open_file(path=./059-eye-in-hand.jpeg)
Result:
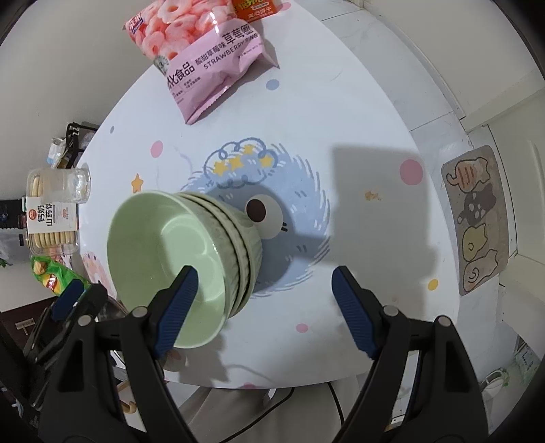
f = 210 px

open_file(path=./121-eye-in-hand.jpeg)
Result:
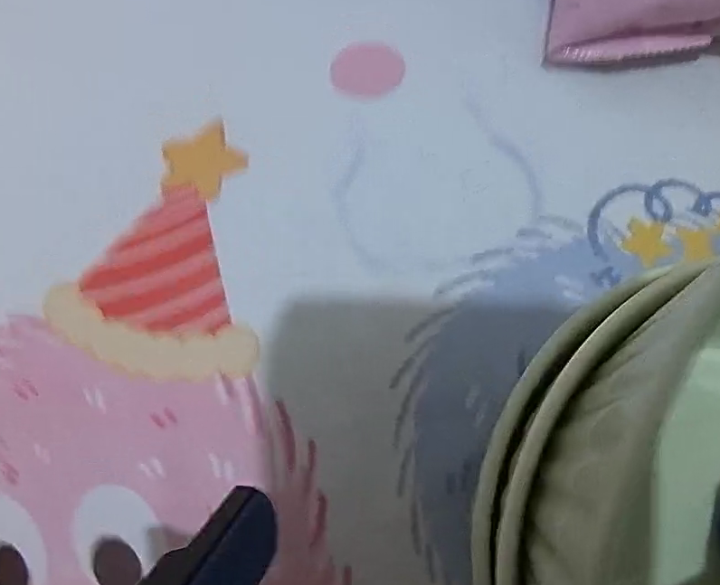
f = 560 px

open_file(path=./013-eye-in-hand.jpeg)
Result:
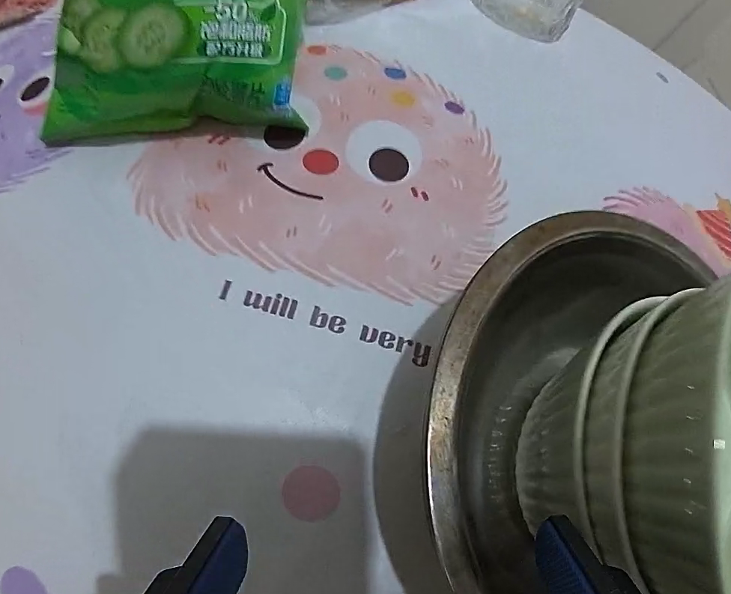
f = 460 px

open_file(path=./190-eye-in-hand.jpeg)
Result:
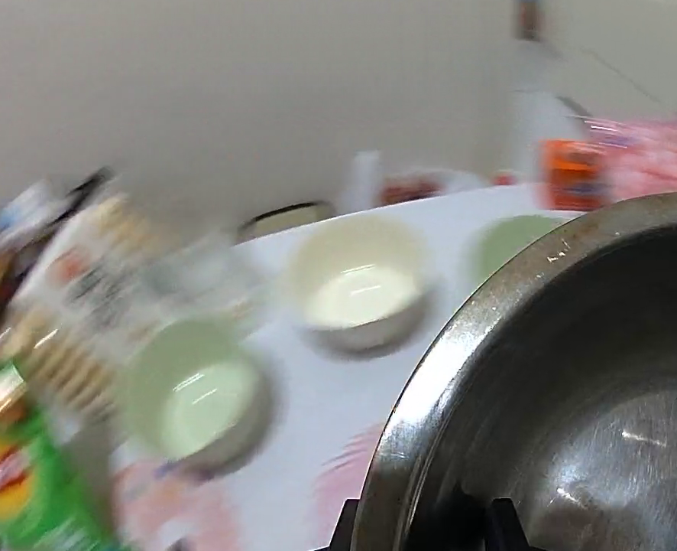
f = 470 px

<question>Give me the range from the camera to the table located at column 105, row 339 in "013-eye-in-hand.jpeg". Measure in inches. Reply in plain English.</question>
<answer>The estimated depth of the table located at column 105, row 339 in "013-eye-in-hand.jpeg" from the camera is 6.6 inches.</answer>
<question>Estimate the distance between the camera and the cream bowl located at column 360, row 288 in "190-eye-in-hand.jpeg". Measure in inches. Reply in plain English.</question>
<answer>In camera coordinates, the cream bowl located at column 360, row 288 in "190-eye-in-hand.jpeg" has a depth of 16.6 inches.</answer>
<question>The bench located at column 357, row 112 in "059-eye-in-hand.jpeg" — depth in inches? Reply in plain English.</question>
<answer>The camera is separated from the bench located at column 357, row 112 in "059-eye-in-hand.jpeg" by 6.5 inches.</answer>
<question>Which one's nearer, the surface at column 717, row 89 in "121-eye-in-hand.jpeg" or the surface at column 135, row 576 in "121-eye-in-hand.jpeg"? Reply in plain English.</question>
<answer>Looking at the surface at column 717, row 89 in "121-eye-in-hand.jpeg" and the surface at column 135, row 576 in "121-eye-in-hand.jpeg", the camera sits closer to the surface at column 135, row 576 in "121-eye-in-hand.jpeg".</answer>
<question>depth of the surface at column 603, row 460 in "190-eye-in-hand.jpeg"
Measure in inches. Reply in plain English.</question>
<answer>From the lens, the surface at column 603, row 460 in "190-eye-in-hand.jpeg" is about 4.5 inches away.</answer>
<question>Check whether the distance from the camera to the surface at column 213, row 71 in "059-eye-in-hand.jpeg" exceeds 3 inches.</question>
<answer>Yes.</answer>
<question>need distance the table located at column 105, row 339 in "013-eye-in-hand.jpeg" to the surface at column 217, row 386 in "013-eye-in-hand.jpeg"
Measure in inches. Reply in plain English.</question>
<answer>Measured point to point, the table located at column 105, row 339 in "013-eye-in-hand.jpeg" and the surface at column 217, row 386 in "013-eye-in-hand.jpeg" are 2.1 inches apart.</answer>
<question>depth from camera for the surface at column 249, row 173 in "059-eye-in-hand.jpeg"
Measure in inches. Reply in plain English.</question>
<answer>The distance from the camera to the surface at column 249, row 173 in "059-eye-in-hand.jpeg" comes out to 8.1 inches.</answer>
